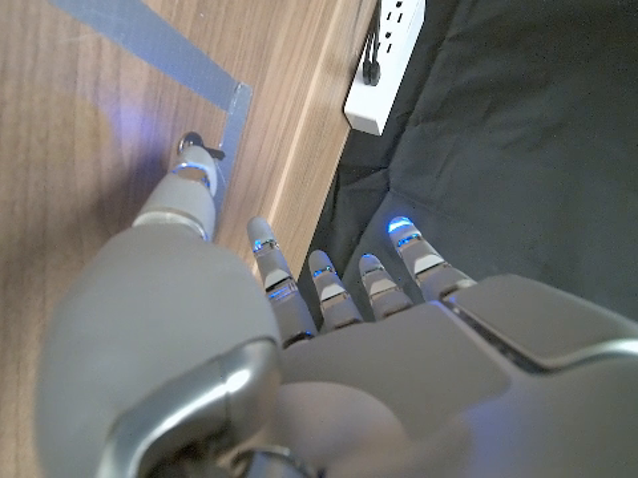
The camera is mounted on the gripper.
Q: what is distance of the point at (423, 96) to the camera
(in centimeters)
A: The camera is 50.0cm from the point at (423, 96).
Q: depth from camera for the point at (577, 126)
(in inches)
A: 18.0in.
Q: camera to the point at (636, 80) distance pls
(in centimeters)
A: Roughly 44.4cm from the viewpoint.
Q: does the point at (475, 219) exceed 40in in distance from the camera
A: no
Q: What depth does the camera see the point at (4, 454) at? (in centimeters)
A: It's roughly 11.9cm from the lens.
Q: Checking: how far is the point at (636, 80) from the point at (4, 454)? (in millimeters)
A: About 705mm.
